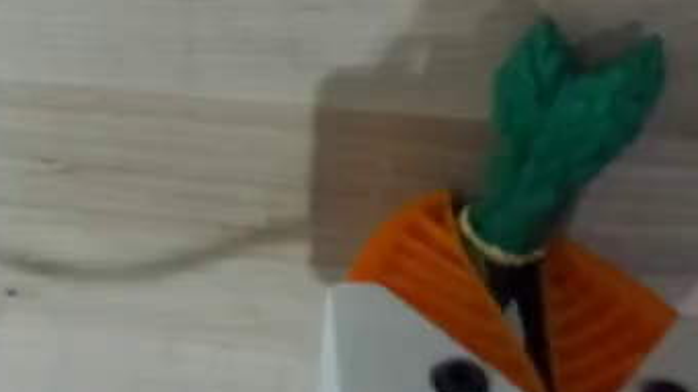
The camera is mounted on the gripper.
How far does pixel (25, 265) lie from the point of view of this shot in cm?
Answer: 21.9 centimeters
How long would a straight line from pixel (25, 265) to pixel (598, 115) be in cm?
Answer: 16.5 centimeters
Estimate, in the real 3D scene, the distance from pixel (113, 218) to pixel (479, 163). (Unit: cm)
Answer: 10.1 centimeters
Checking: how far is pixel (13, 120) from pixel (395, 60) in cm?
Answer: 9.9 centimeters
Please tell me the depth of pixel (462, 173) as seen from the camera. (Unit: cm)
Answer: 19.4 centimeters
